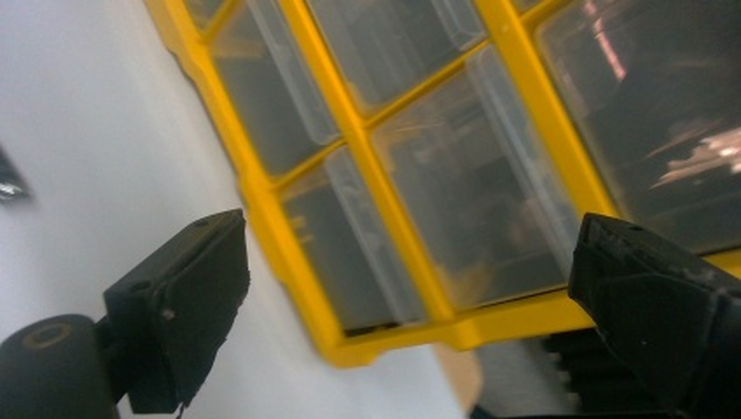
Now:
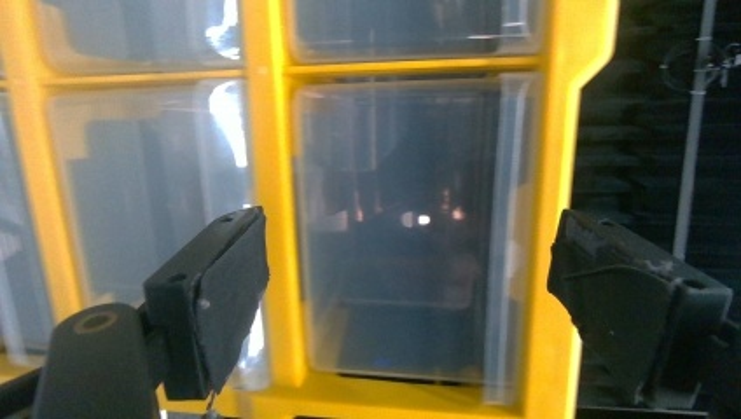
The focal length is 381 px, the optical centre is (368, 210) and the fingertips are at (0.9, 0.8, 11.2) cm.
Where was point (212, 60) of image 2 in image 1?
[465, 42]
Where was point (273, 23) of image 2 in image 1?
out of view
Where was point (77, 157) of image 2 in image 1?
[393, 170]
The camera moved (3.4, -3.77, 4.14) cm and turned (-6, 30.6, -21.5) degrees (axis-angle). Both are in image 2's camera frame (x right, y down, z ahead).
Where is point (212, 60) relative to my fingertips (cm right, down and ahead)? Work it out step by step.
In image 1: (465, 42)
Lens distortion: small
Without the rotation = (465, 42) rotated by (6, -30.6, 21.5) degrees = (326, 9)
Shift in x = 326 - 212 = 114 px
Pixels from centre = 326 - 368 = -42 px
Depth = (focal length * move right - pixels from centre * move ahead) / shift = (381 * 3.4 - (-42) * 4.14) / 114 = (1295.4 - (-173.88)) / 114 = 1469.28 / 114 = 12.9 cm
Right of the camera = (x - centre x) * depth / focal length = (212 - 368) * 12.9 / 381 = -5.3 cm
Down from the camera = (y - centre y) * depth / focal length = (60 - 210) * 12.9 / 381 = -5.1 cm
Offset = (right, down, depth) - fingertips = (-5.3, -5.1, 12.9) - (0.9, 0.8, 11.2) = (-6.2, -5.9, 1.7) cm
Would closing now pinch that exact spot? no
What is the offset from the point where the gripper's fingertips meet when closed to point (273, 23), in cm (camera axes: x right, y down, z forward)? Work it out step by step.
In image 1: out of view, so can't triangulate
Depth ~ 12.3 cm
Right of the camera = (x - centre x) * depth / focal length = (273 - 368) * 12.3 / 381 = -3.1 cm
Down from the camera = (y - centre y) * depth / focal length = (23 - 210) * 12.3 / 381 = -6.0 cm
Offset = (right, down, depth) - fingertips = (-3.1, -6.0, 12.3) - (0.9, 0.8, 11.2) = (-4.0, -6.8, 1.1) cm
Would closing now pinch that exact spot? no
